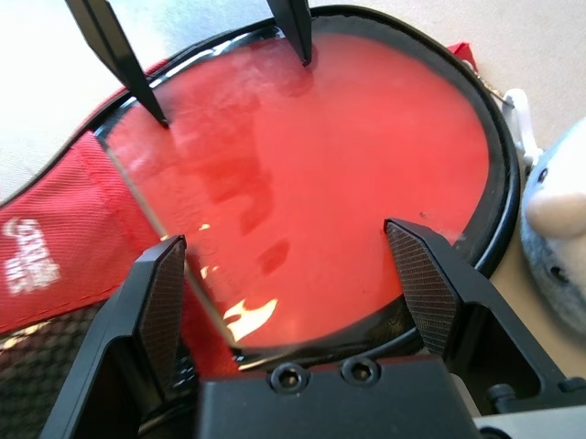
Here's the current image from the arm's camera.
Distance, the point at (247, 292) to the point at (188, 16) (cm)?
About 18.4 cm apart.
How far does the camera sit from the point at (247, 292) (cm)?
I'd say 12.6 cm.
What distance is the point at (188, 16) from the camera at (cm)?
22.0 cm.
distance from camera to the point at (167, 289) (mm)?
99 mm.
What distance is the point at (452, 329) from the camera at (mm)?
84 mm or so.
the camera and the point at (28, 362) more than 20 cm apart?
no
